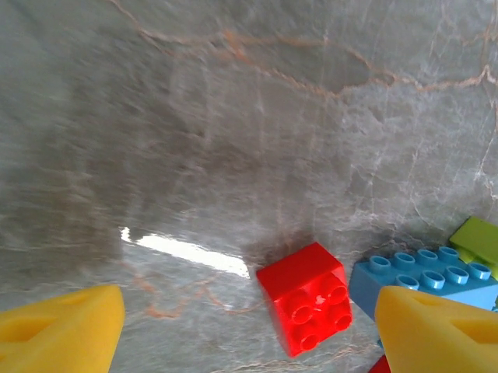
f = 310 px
Input: Suppose a caption reads 'the red brick located at (304, 307) appears on the right side of the lime brick located at (475, 237)'. Is the caption in error? Return JSON.
Output: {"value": "yes"}
Input: To place a cup beside the light blue brick located at (424, 278) on the side away from the red brick located at (304, 307), should it go left or right of the light blue brick located at (424, 278) in the image? Return JSON.
Output: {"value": "right"}
Input: Which side of the frame should the arm head for if it wants to touch the lime brick located at (475, 237): left or right? Return JSON.
Output: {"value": "right"}
Input: If the picture were mirrored top-to-bottom, would the red brick located at (304, 307) then sit nearer the top edge than the lime brick located at (475, 237)? Return JSON.
Output: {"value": "yes"}
